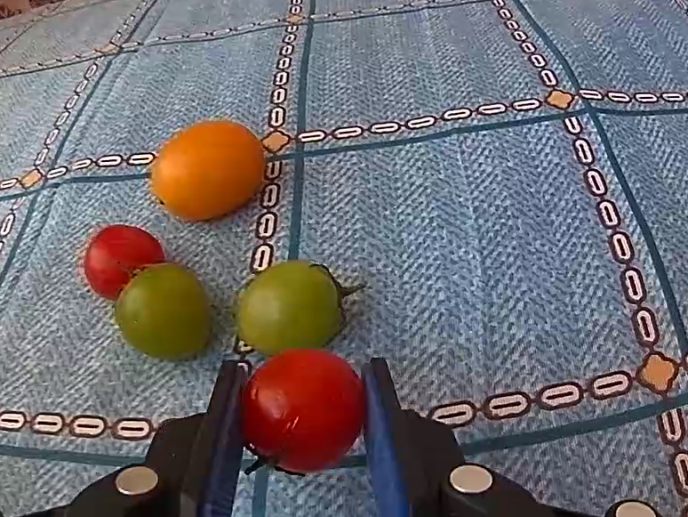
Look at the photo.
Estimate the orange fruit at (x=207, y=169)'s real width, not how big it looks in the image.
About 0.043 metres
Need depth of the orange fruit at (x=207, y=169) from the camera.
About 0.193 metres
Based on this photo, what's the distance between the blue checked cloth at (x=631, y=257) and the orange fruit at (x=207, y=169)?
About 0.150 metres
